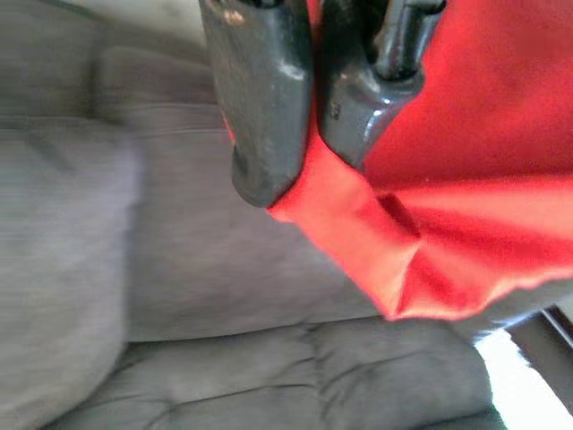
Q: Is the distance from the camera to the point at x=311, y=21 greater than the distance to the point at x=24, y=147?
A: no
Q: Which of the point at x=453, y=265 and the point at x=275, y=159 is at the greater distance from the camera?
A: the point at x=453, y=265
Q: Which is the far one, the point at x=223, y=407 or the point at x=108, y=150?
A: the point at x=223, y=407
Q: Camera distance of the point at x=340, y=214?
A: 72 mm
Q: I'd like to know the distance between the point at x=24, y=147 and the point at x=223, y=407.
A: 721 mm
